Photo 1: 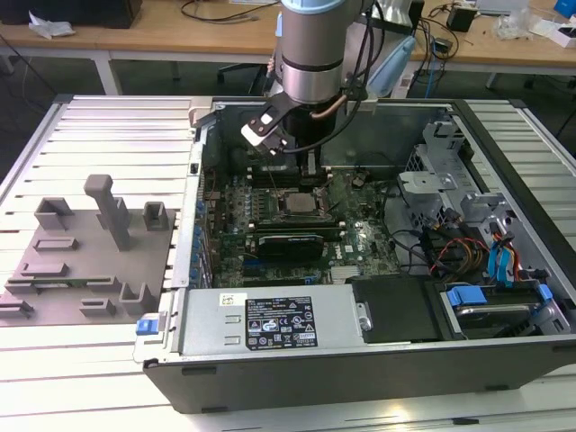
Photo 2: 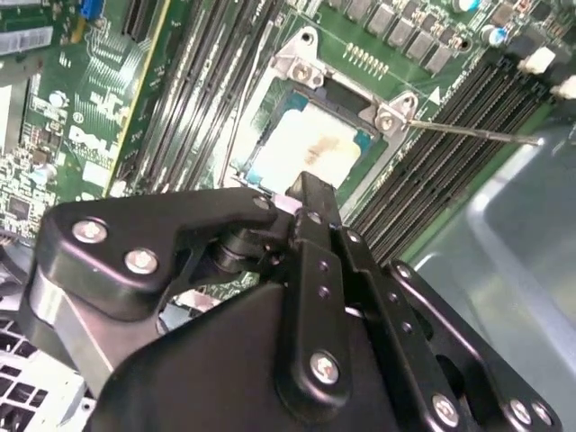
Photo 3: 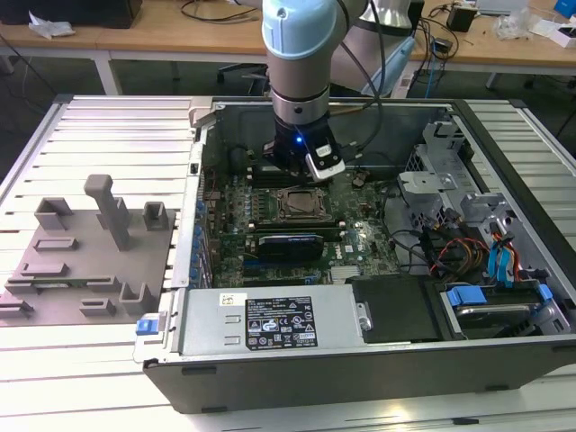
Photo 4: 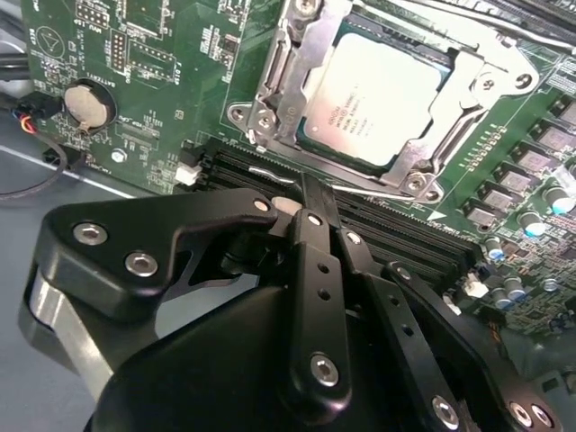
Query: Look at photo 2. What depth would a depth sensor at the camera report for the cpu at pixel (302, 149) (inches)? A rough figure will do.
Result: About 7 inches from the camera.
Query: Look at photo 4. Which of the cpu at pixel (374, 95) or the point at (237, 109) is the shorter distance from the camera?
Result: That's the cpu at pixel (374, 95).
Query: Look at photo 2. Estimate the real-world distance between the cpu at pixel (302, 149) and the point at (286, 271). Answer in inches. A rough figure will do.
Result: Estimated: 4 inches.
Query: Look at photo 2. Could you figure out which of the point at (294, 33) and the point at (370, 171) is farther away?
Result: The more distant is the point at (370, 171).
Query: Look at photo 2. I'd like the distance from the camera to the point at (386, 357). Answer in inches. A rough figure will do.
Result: Its depth is about 3 inches.
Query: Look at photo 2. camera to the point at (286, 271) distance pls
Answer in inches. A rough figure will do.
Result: It's 4 inches away.
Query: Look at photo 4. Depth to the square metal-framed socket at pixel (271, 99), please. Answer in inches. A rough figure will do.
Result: 6 inches from the camera.
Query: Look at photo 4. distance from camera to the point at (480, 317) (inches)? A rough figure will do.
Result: The point at (480, 317) sits about 8 inches away.
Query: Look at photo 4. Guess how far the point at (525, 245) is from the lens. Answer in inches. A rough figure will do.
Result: Depth: 7 inches.
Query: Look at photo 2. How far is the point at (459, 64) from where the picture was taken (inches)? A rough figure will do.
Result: Close to 6 inches.
